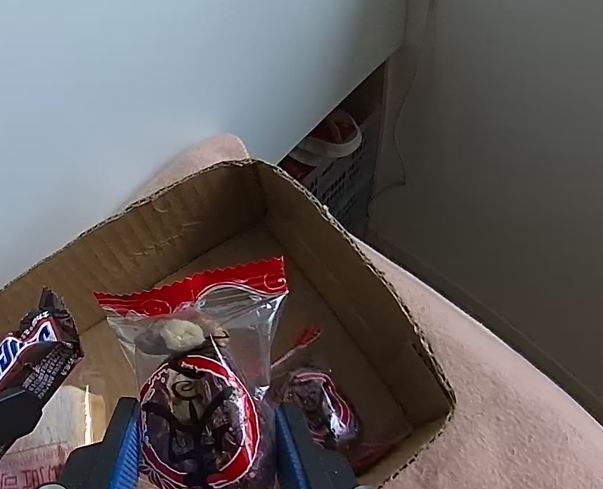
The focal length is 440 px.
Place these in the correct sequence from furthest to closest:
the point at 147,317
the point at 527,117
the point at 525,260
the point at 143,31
the point at 525,260, the point at 527,117, the point at 143,31, the point at 147,317

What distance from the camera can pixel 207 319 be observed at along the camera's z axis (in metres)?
0.125

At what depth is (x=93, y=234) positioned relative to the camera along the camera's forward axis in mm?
217

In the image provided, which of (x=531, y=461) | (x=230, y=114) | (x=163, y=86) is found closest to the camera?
(x=531, y=461)

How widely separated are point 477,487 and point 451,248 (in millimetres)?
756

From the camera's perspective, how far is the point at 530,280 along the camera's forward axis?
0.795 metres

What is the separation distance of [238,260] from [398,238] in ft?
2.613

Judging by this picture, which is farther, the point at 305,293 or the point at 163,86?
the point at 163,86

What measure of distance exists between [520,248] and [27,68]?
31.57 inches

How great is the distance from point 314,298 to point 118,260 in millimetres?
113

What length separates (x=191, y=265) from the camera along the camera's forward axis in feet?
0.872

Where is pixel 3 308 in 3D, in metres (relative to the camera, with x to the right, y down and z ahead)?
(-0.162, 0.032, 0.200)

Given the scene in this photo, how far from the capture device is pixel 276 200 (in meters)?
0.249

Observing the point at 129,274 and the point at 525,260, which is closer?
the point at 129,274

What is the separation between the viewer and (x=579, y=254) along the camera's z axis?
0.658 metres

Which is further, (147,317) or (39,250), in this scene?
(39,250)

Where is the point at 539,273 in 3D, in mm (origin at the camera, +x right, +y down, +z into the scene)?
(465, 38, 763)

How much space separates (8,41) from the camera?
0.172 meters

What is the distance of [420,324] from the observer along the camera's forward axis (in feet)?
0.825

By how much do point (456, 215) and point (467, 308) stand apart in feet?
0.924

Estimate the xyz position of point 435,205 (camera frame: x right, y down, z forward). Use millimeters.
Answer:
(270, -82, 857)

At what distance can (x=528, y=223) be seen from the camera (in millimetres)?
708

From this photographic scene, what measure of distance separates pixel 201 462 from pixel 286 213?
0.167 m
